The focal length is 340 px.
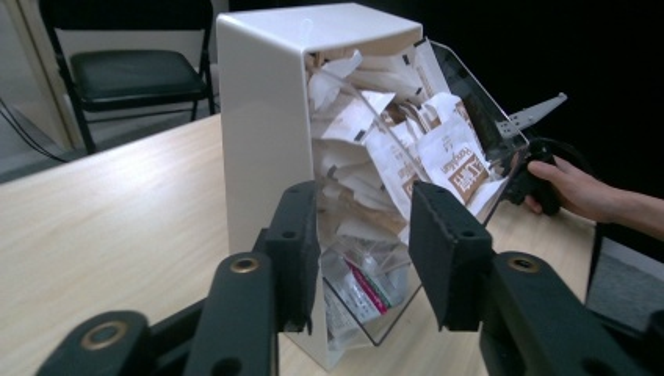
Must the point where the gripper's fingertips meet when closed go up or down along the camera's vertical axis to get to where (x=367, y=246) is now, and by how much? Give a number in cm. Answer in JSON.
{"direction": "down", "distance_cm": 2.9}

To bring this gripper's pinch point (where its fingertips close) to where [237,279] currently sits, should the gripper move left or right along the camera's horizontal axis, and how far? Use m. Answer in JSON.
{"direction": "left", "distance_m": 0.028}

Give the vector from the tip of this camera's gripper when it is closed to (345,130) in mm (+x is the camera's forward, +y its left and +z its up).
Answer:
(73, 2, 39)

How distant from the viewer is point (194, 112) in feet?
4.938

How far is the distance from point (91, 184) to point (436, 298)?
18.20 inches

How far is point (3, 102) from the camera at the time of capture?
4.144ft

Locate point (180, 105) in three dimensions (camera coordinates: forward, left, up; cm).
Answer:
(173.1, 77.4, 42.2)

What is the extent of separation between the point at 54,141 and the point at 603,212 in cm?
185.1

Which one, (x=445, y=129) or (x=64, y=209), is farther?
(x=64, y=209)

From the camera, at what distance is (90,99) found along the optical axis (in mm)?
1041

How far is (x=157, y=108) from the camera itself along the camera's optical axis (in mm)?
1688

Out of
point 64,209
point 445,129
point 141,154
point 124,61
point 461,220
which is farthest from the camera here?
point 124,61

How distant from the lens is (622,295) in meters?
1.327

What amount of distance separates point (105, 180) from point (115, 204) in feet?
0.159

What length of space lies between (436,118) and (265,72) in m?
0.112

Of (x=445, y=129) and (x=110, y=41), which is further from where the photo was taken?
(x=110, y=41)

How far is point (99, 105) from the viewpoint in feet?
3.486

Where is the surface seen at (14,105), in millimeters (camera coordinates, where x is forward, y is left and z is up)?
(1291, 1213, 316)

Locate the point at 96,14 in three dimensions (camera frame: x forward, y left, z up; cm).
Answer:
(92.4, 64.7, 47.5)

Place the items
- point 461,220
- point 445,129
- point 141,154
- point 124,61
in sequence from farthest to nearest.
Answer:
point 124,61, point 141,154, point 445,129, point 461,220

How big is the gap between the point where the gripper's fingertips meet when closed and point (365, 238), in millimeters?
98

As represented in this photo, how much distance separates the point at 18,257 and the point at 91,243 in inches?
2.33

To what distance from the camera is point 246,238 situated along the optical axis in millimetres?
272

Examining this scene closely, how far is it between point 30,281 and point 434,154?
1.214 feet

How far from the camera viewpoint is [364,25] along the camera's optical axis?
0.219m

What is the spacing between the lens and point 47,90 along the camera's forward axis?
1.272 meters

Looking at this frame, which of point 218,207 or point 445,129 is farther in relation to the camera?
point 218,207
